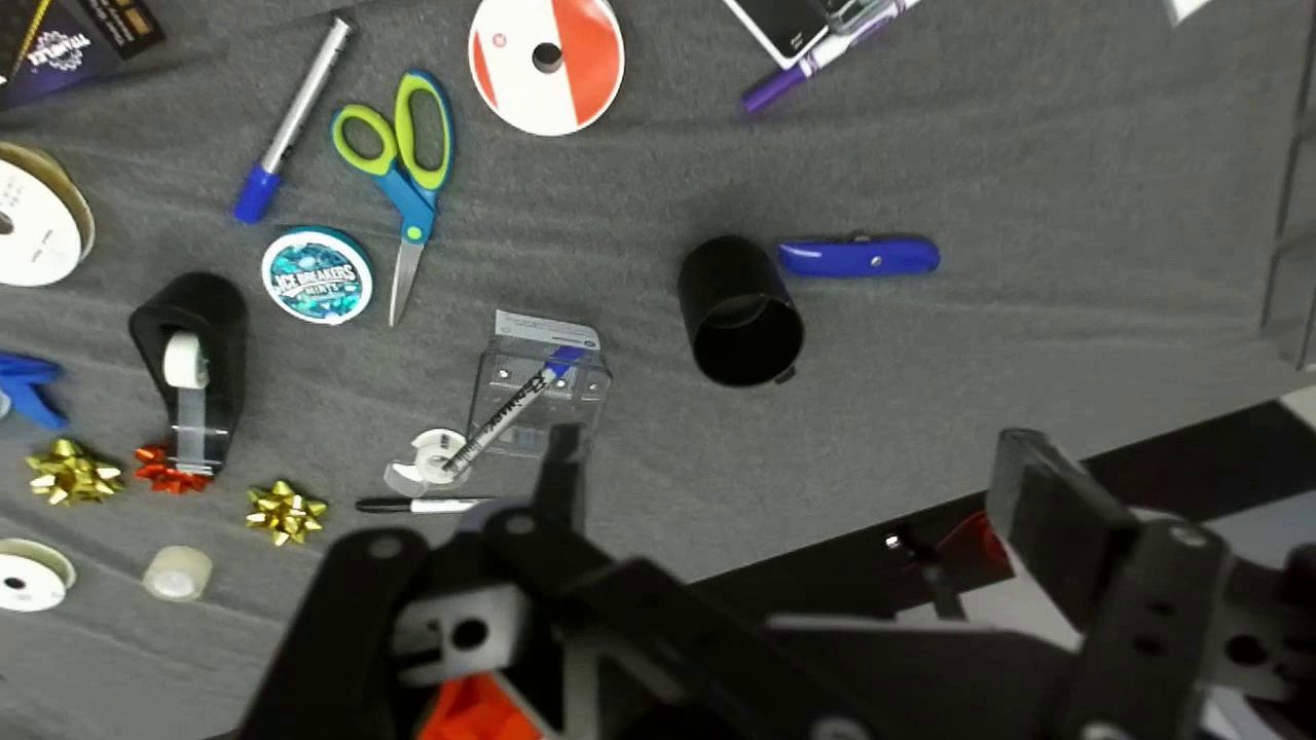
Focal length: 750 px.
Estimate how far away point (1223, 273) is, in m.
0.681
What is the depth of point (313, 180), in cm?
54.2
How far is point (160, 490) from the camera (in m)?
0.690
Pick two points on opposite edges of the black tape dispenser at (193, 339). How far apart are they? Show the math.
Physical size ~ 14.2 cm
Endpoints: (175, 279), (228, 450)
Size in the image = sqrt((228 - 175)**2 + (450 - 279)**2) = 179 px
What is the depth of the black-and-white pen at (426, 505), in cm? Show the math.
Physical size ~ 11.3 cm
Endpoints: (355, 505), (475, 505)
Size in the image = 475 - 355 = 120 px
Depth = focal length * physical size / size in the image = 750 * 11.3 / 120 = 70.6 cm
